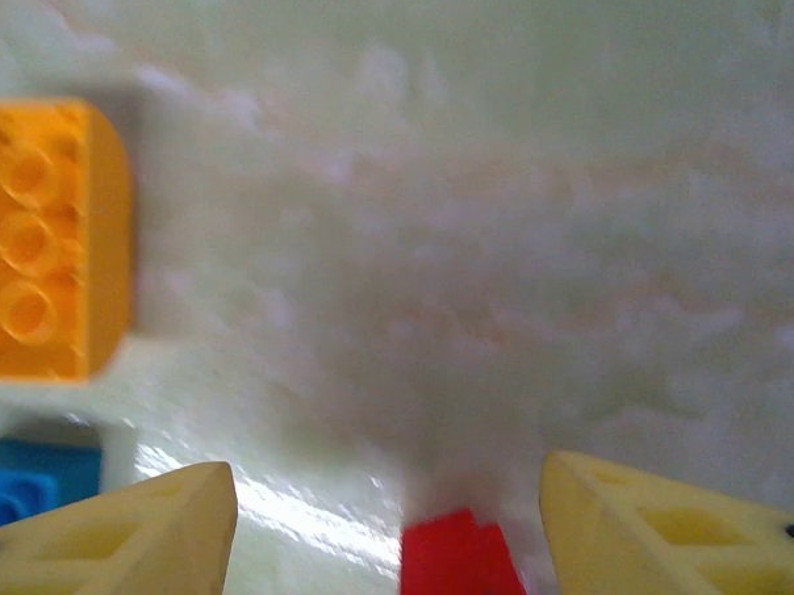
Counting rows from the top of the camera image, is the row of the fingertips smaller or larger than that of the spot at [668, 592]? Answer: smaller
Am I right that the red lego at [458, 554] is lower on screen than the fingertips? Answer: yes
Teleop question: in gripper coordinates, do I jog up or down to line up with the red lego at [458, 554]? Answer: down
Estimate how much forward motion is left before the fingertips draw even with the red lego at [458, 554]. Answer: around 9 millimetres
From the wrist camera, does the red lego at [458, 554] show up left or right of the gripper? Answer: right
